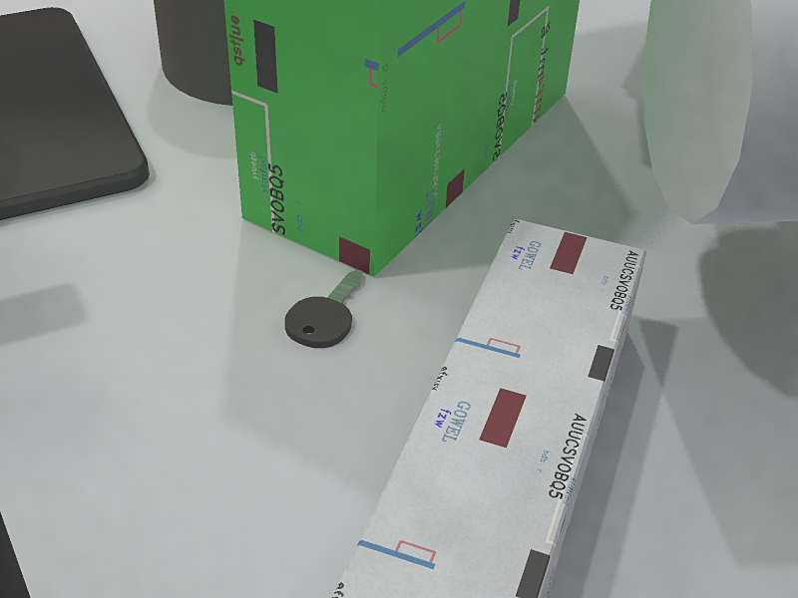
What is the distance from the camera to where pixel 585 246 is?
339 mm

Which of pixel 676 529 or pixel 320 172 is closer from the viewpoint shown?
pixel 676 529

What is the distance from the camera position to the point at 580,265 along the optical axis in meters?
0.33

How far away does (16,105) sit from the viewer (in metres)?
0.44

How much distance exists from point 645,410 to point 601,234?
0.294 feet

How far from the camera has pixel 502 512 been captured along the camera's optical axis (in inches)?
10.23

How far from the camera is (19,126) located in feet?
1.42

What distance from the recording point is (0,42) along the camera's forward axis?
0.48 meters

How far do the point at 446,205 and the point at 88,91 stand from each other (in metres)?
0.17

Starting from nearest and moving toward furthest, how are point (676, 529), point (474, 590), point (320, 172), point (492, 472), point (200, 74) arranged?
point (474, 590) < point (492, 472) < point (676, 529) < point (320, 172) < point (200, 74)

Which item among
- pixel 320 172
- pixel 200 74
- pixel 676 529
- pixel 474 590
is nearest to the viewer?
pixel 474 590

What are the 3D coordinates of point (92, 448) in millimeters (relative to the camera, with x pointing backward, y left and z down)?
(-317, 91, 44)

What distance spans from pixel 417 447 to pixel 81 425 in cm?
11.3

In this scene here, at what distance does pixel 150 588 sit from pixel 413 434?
0.266 feet

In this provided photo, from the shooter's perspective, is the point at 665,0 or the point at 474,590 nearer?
the point at 474,590

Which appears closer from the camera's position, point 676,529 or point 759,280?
point 676,529

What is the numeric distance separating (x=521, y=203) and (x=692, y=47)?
0.414 feet

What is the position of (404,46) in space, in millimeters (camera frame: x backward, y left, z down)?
(-333, -2, -79)

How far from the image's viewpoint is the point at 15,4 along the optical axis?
528 millimetres

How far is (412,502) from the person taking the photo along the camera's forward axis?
0.26 metres

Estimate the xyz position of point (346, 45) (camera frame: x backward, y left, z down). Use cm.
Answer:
(-32.6, 1.6, -7.8)

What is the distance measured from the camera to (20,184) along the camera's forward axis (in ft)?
1.32

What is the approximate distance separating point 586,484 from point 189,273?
0.520ft
